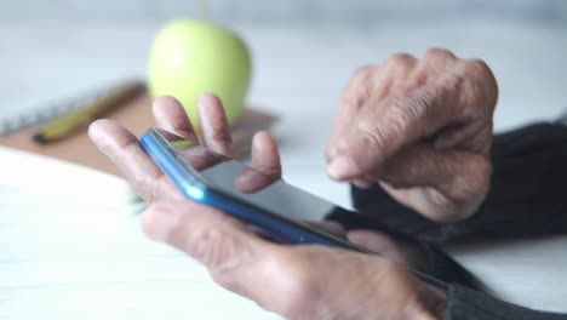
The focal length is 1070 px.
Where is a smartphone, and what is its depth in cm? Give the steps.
Pixel: (247, 194)
Edges: (141, 141), (444, 289)
Span in pixels = sqrt((444 - 141)^2 + (289 - 141)^2) = 337 px
True span ≈ 14.9 cm
Distance = focal length * true span / span in pixels = 1070 * 14.9 / 337 = 47.3 cm
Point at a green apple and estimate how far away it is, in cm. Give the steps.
Pixel: (200, 66)
Edges: (153, 46), (247, 86)
Span in pixels = sqrt((247 - 153)^2 + (86 - 46)^2) = 102 px
True span ≈ 7.6 cm
Distance = focal length * true span / span in pixels = 1070 * 7.6 / 102 = 79.7 cm
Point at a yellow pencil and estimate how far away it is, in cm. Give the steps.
Pixel: (87, 113)
Edges: (35, 141), (143, 84)
Span in pixels = sqrt((143 - 35)^2 + (141 - 84)^2) = 122 px
True span ≈ 8.8 cm
Distance = focal length * true span / span in pixels = 1070 * 8.8 / 122 = 77.2 cm
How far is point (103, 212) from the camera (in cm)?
65.6
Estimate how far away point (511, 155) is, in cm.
70.8
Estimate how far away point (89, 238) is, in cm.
62.6
